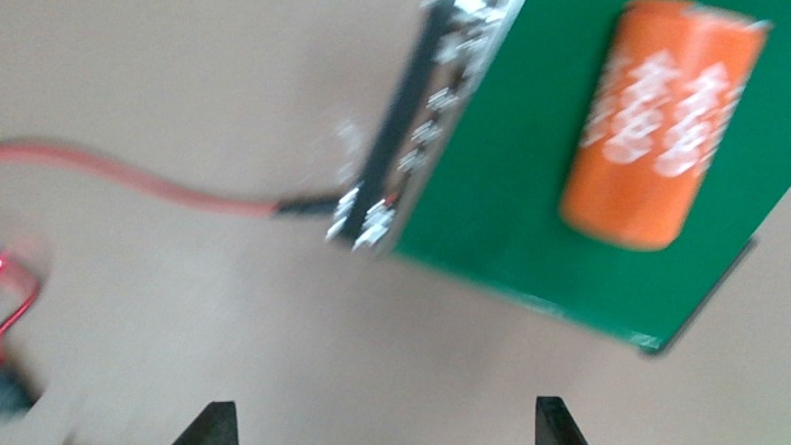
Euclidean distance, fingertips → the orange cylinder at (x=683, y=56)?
156 mm
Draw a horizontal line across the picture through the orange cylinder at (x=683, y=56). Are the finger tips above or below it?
below
